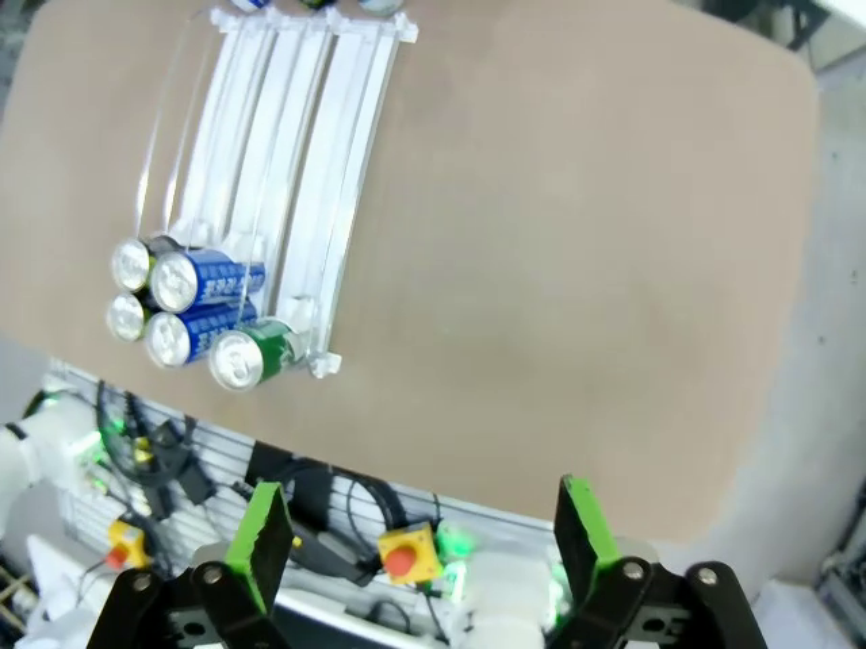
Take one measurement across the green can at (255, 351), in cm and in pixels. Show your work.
Physical size ≈ 4.8 cm
Endpoints: (243, 326), (269, 378)
Size in pixels = √((269 − 243)² + (378 − 326)²) = 58 px
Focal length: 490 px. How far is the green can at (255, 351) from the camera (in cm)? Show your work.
Depth = focal length × physical size ÷ size in pixels = 490 × 4.8 ÷ 58 = 40.6 cm
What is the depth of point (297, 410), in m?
0.537
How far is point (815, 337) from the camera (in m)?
1.299
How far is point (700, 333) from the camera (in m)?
0.462
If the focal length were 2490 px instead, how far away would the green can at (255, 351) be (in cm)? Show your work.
Depth = focal length × physical size ÷ size in pixels = 2490 × 4.8 ÷ 58 = 206.1 cm
